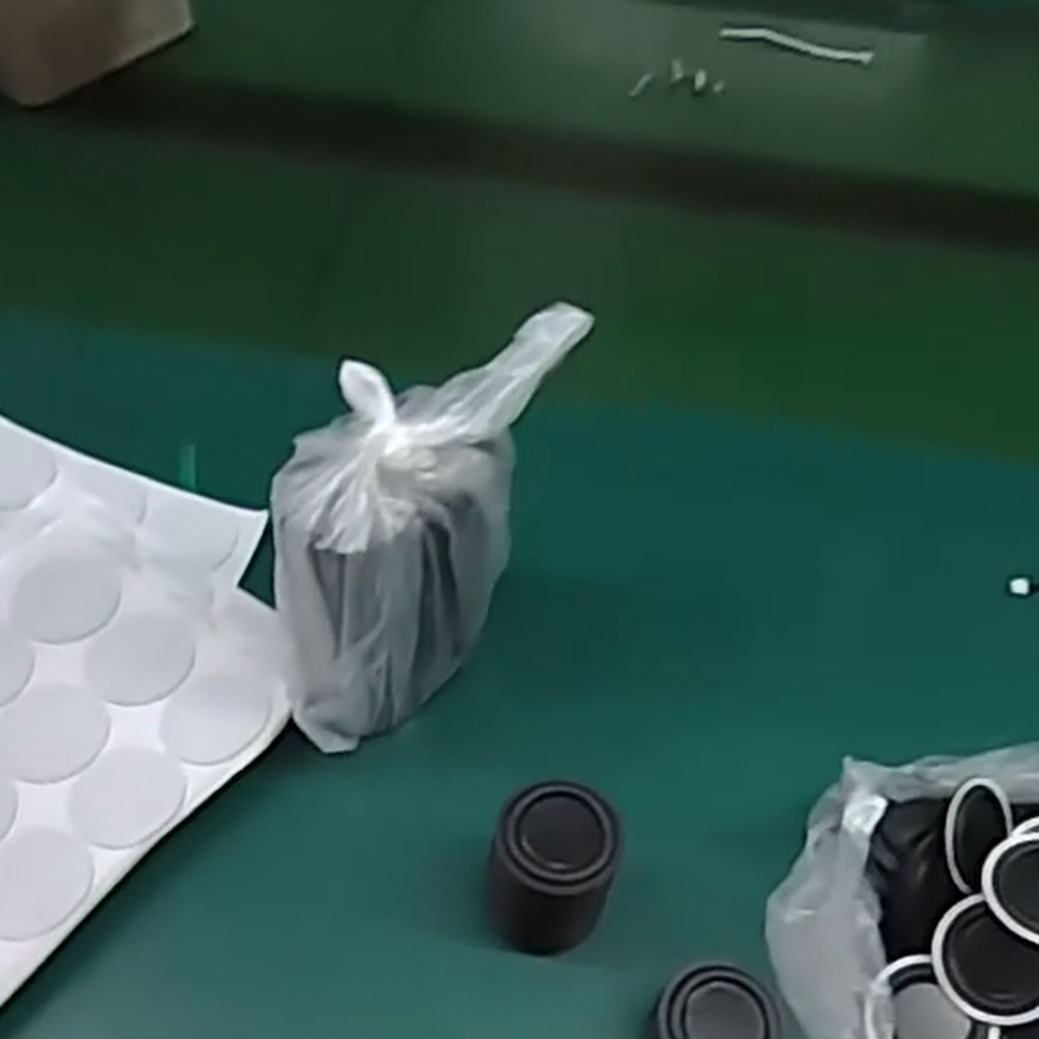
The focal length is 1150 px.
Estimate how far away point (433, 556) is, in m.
0.359
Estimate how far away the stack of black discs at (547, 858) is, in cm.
37.0
